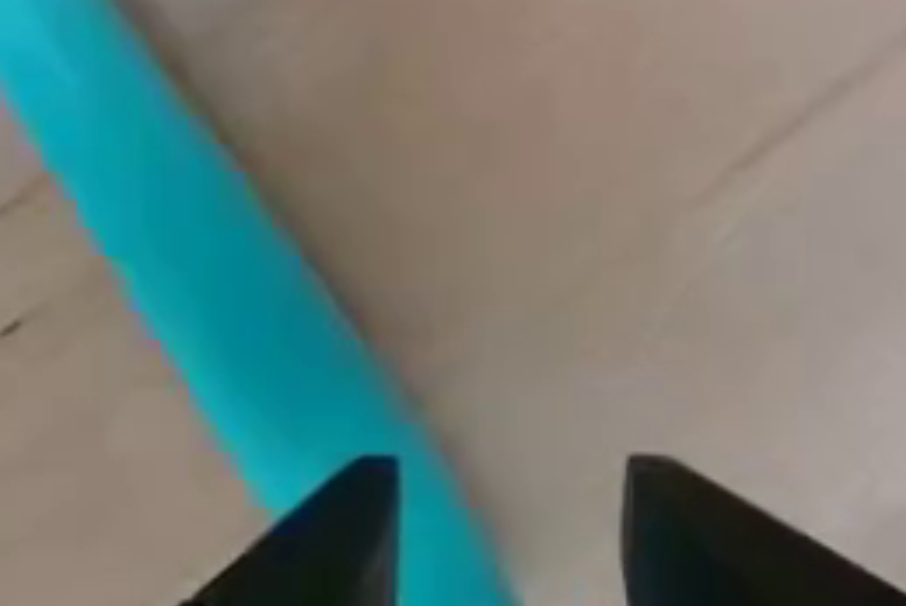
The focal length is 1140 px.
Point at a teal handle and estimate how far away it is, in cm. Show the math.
Location: (306, 408)
Edges: (115, 266), (244, 180)
Span in pixels = √((244 - 115)² + (266 - 180)²) = 155 px
True span ≈ 1.6 cm
Depth = focal length · true span / span in pixels = 1140 · 1.6 / 155 = 11.8 cm
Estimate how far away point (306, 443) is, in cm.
12.1
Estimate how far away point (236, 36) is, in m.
0.12
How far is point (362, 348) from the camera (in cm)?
12.5
